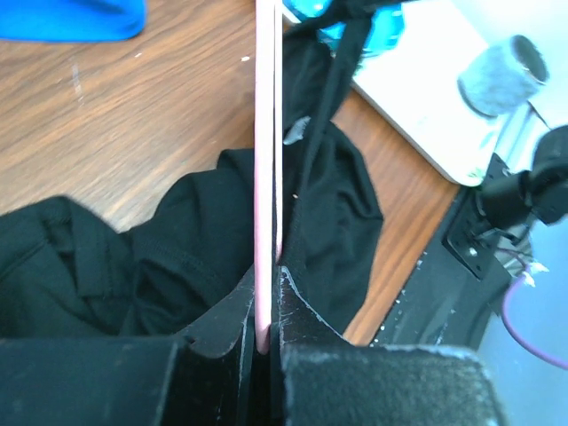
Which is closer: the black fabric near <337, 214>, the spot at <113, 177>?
The spot at <113, 177>
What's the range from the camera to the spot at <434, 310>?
0.365 meters
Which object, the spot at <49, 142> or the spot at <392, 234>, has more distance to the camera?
The spot at <392, 234>
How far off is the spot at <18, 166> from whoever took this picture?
0.237 meters
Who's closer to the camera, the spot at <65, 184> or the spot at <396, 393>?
The spot at <396, 393>
